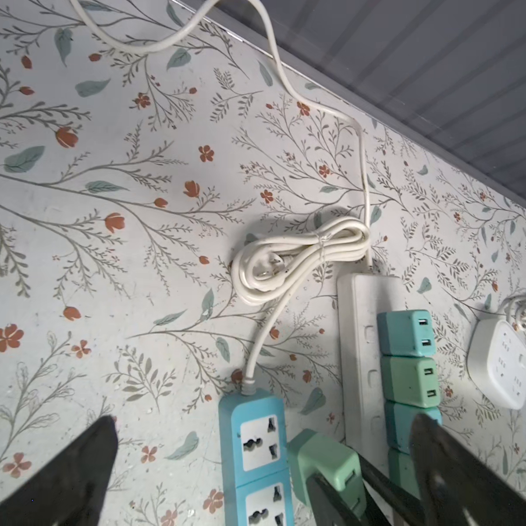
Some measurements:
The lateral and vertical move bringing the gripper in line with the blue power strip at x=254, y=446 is 5 millimeters to the left and 142 millimeters down.
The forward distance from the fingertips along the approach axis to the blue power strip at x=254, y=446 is 89 millimeters.
